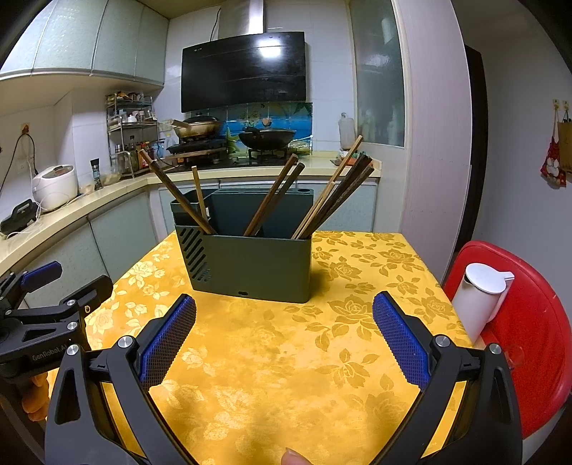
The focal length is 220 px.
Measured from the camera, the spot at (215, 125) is 112 cm away.
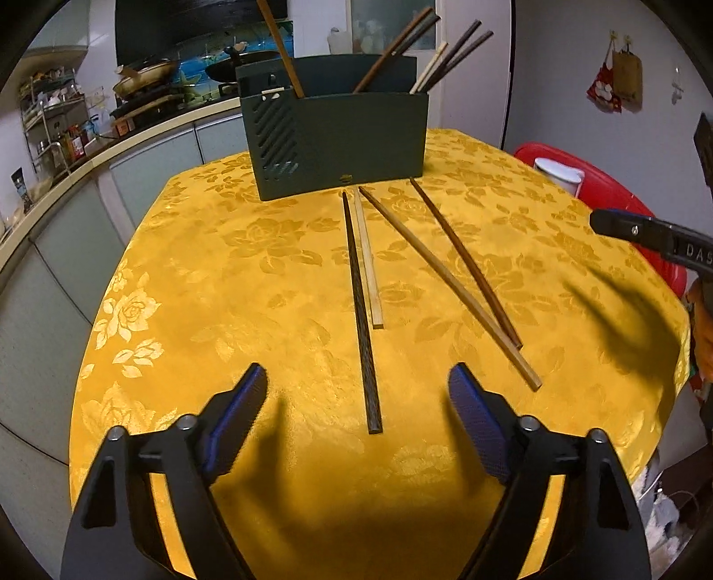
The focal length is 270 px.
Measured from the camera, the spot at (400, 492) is 10 cm away.
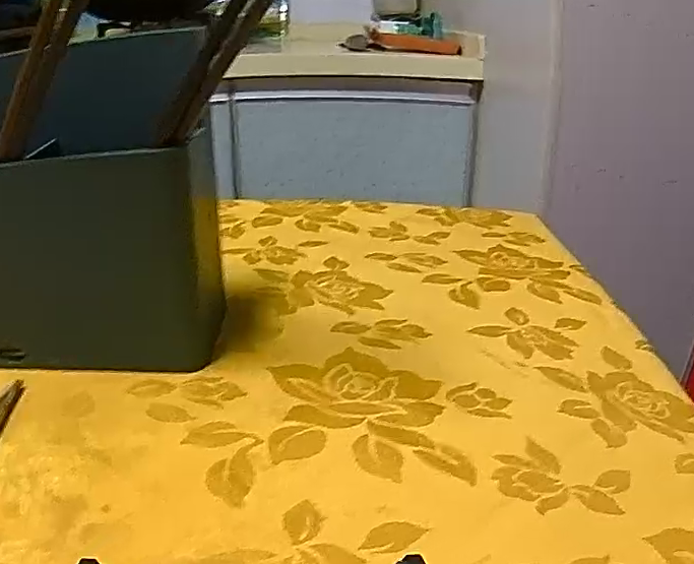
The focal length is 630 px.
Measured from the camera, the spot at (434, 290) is 40 cm away.
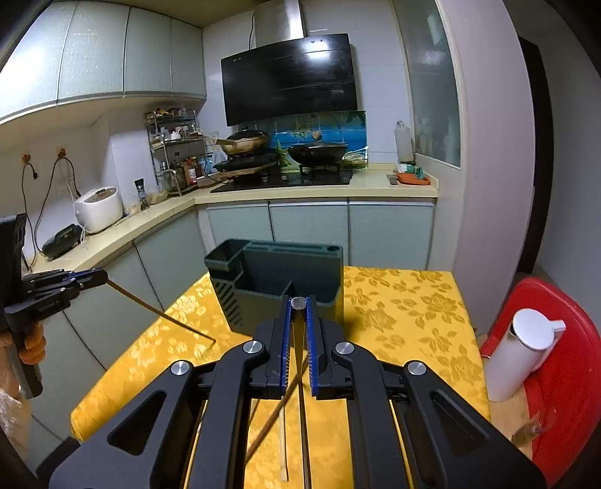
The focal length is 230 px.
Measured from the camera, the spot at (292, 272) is 35 cm away.
